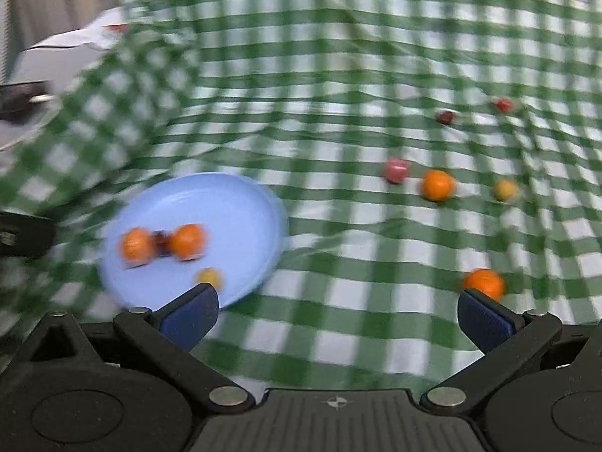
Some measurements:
(1) If a crop mistakenly cut the large round orange at (436, 184) out of the photo, which half was removed, right or left?
Solution: Right.
(2) Which side of the image, left or right, is nearer to the large round orange at (436, 184)?
Solution: Right.
